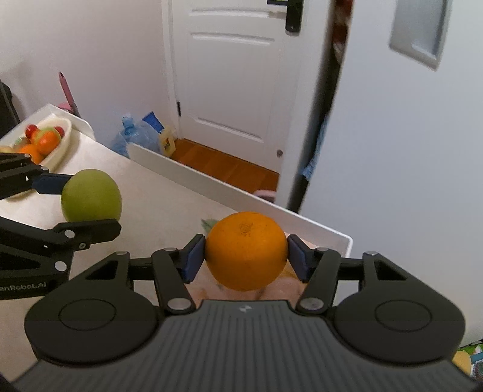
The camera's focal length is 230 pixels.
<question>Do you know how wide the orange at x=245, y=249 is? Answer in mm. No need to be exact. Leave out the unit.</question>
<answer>47</answer>
